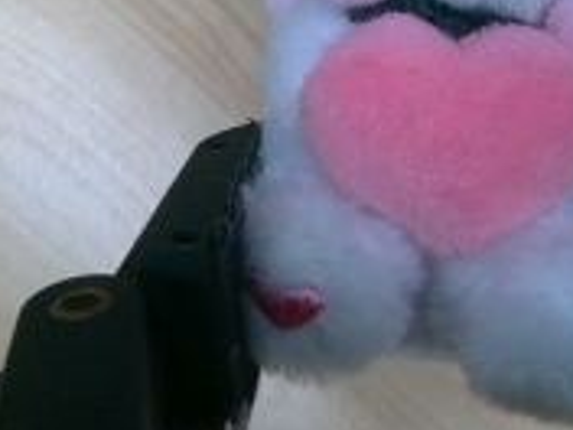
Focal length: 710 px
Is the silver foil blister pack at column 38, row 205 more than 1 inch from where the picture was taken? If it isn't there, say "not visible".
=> not visible
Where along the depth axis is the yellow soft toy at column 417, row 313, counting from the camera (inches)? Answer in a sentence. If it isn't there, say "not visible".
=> not visible
Locate the plush toy with one point. If it isn't there, say "not visible".
=> column 457, row 115
What is the depth value of the surface at column 499, row 83 (inches)? Answer in a sentence.
=> The surface at column 499, row 83 sits 2.4 inches from the camera.
